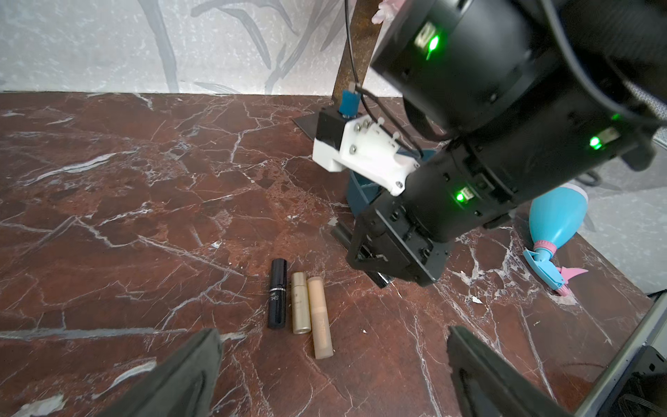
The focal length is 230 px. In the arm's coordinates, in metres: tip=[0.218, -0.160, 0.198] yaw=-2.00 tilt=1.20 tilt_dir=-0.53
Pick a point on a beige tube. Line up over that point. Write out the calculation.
Beige tube: at (316, 284)
Where the gripper would land: (284, 391)
Offset right in the image ≈ 0.024 m
Offset up in the image ≈ 0.100 m
Image right, in the arm's axes = (cos(yaw), sin(yaw)) = (cos(-2.00), sin(-2.00)) = (-0.416, -0.909)
Image up, in the arm's axes = (-sin(yaw), cos(yaw)) = (0.909, -0.416)
Move = offset right · image right + offset up · image up = 0.024 · (-0.416, -0.909) + 0.100 · (0.909, -0.416) = (0.081, -0.063) m
New position = tip + move = (0.218, -0.160) + (0.081, -0.063) = (0.299, -0.223) m
Length of the move = √(0.081² + (-0.063)²) = 0.103 m
Lined up before moving (within 0.02 m)? 0.103 ≥ 0.02, so no
